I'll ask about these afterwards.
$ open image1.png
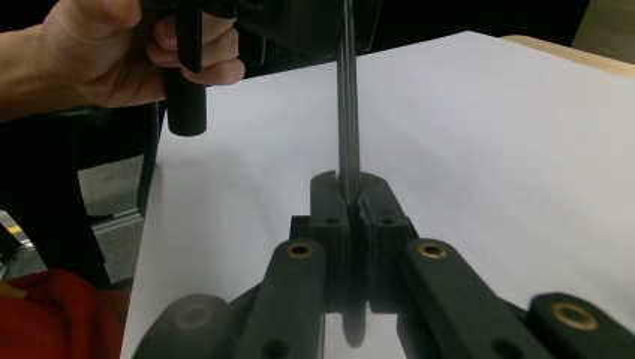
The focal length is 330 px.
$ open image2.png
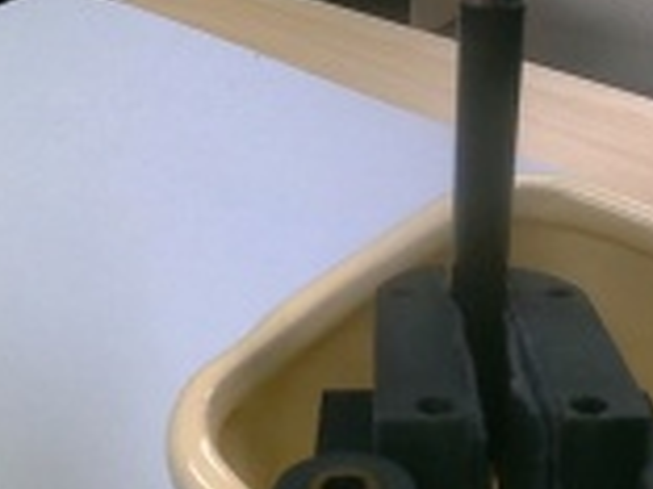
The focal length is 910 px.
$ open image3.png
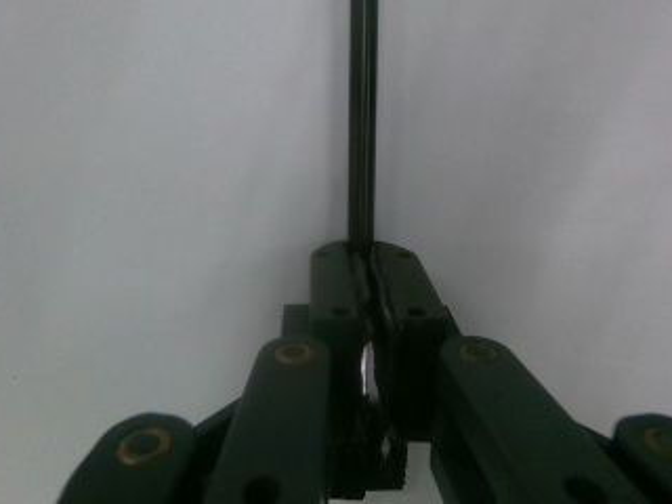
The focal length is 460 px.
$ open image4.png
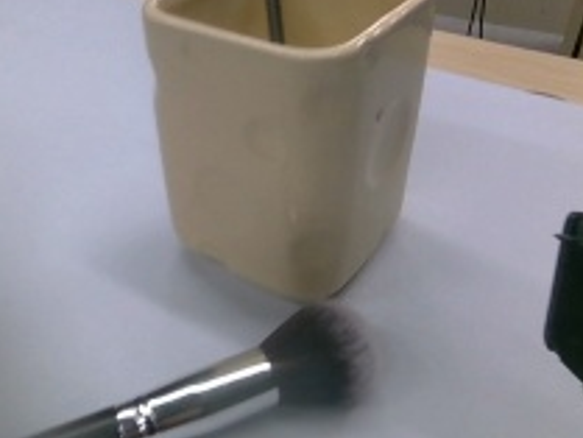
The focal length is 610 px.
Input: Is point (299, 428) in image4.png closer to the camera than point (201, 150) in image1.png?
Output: yep
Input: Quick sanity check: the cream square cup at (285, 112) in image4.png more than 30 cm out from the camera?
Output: nope
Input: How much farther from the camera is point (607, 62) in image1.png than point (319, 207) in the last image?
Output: 23.0 cm
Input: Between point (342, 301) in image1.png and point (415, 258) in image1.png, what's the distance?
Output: about 2.3 cm
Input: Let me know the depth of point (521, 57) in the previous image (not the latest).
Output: about 10.2 cm
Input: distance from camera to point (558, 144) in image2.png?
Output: about 39.1 cm
